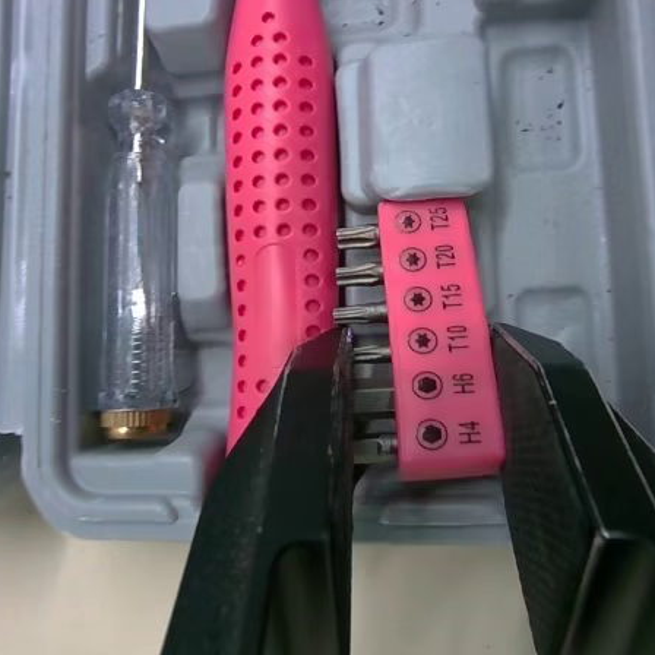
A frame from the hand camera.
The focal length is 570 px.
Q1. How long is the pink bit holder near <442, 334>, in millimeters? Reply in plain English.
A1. Lengthwise, the pink bit holder near <442, 334> comes in at around 48 millimeters.

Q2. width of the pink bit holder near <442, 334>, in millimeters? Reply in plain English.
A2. The width of the pink bit holder near <442, 334> is 16 millimeters.

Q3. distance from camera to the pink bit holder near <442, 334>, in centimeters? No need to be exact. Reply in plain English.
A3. Measured from the camera, the pink bit holder near <442, 334> is 10 centimeters away.

